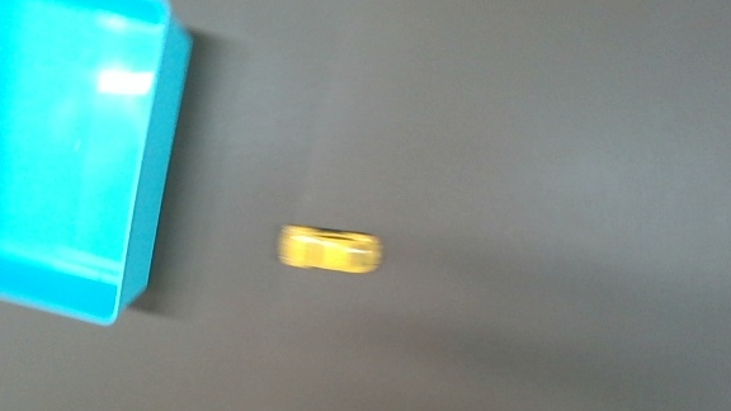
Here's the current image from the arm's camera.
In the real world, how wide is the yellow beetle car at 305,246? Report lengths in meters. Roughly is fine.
0.05
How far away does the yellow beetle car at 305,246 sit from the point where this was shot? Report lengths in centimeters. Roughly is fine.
59
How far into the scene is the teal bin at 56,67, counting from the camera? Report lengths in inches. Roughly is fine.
22
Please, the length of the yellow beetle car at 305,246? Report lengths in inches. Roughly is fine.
5
